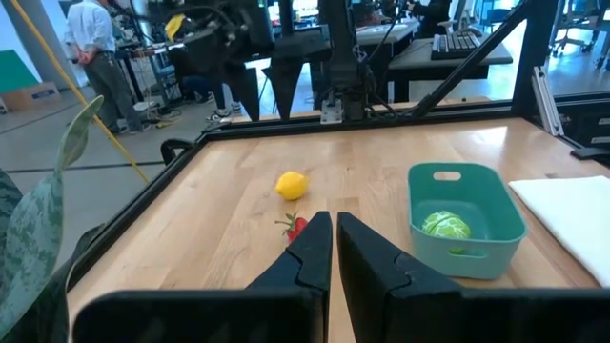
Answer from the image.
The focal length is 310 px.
how wide would u say the teal container is
A. 539 mm
B. 129 mm
C. 264 mm

B

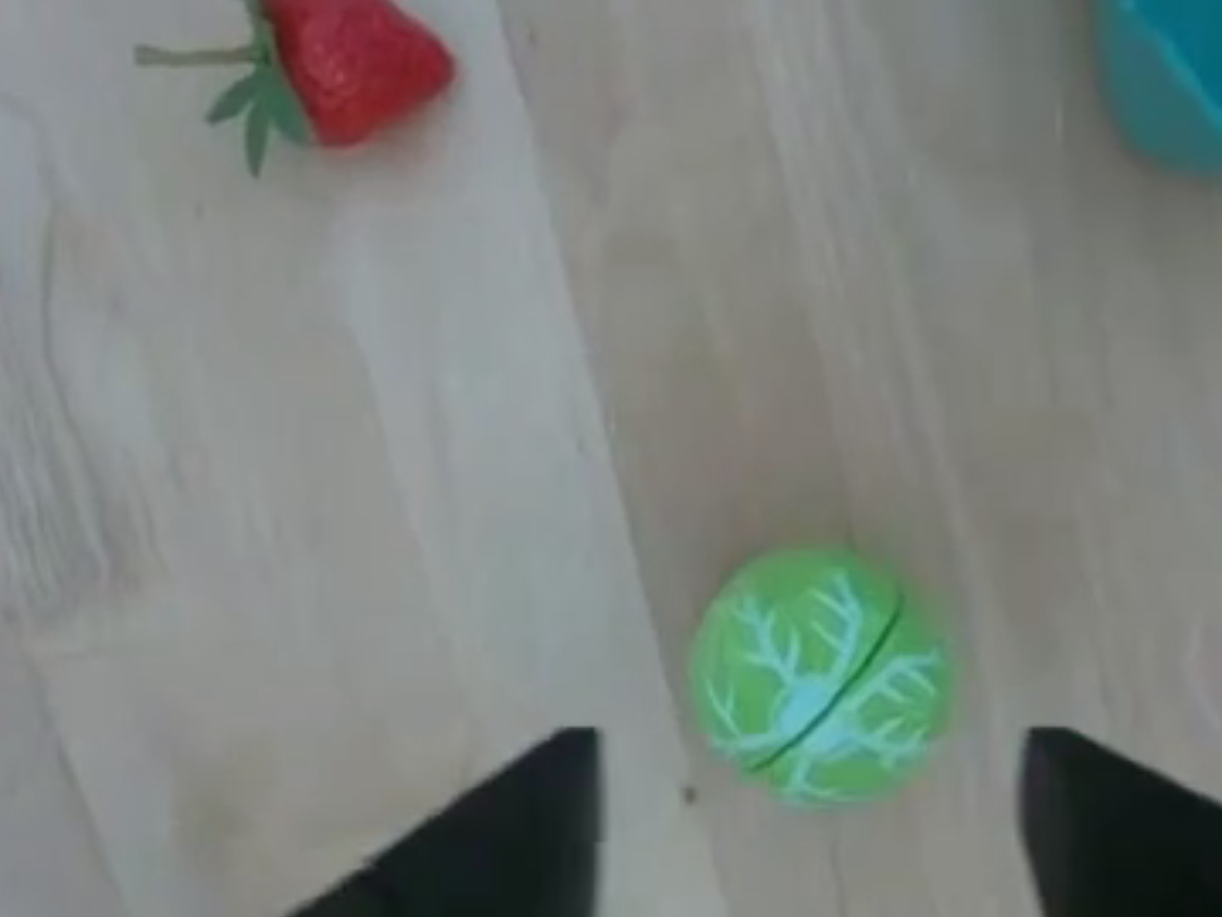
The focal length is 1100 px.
how wide would u say the green ball is
A. 48 mm
B. 101 mm

A

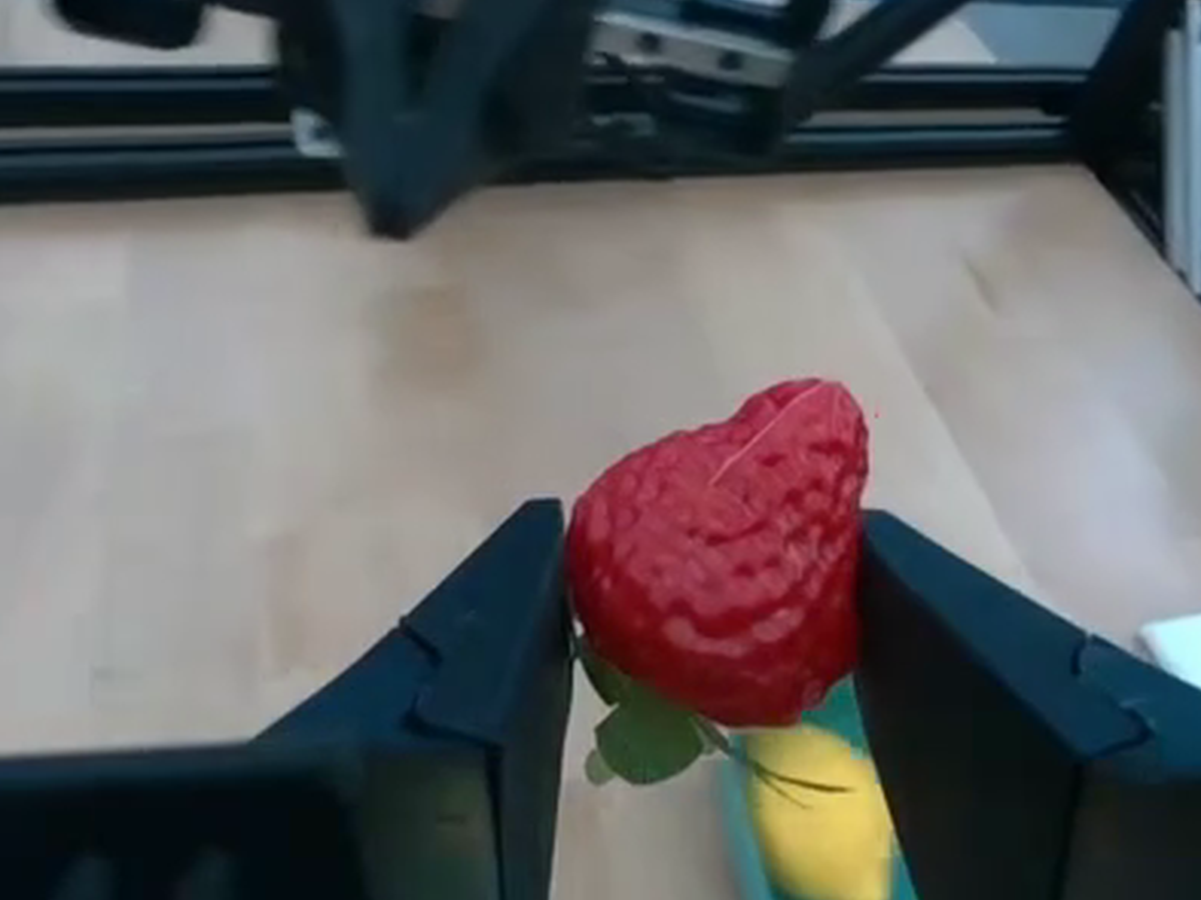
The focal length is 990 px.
how wide would u say the red strawberry is
A. 110 mm
B. 28 mm
C. 56 mm

B

